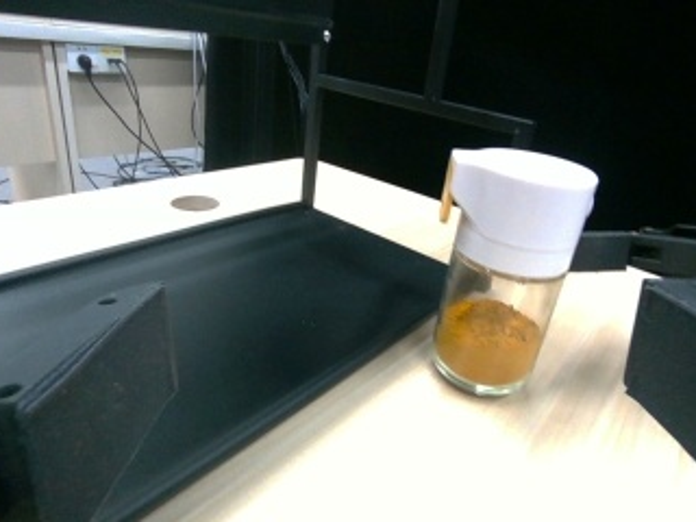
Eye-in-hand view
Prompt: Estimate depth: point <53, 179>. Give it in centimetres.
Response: Around 158.0 cm

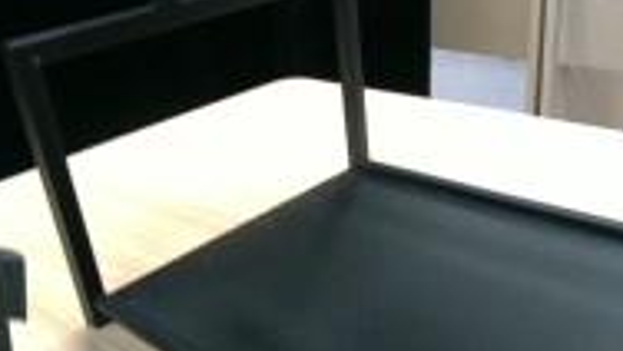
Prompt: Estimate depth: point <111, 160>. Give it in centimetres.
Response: Around 56.5 cm

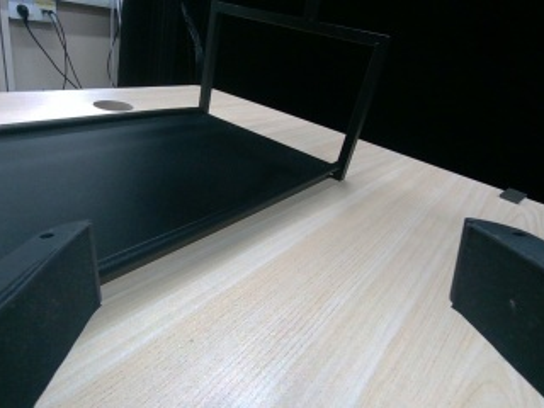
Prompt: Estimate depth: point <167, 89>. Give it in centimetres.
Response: Around 62.3 cm

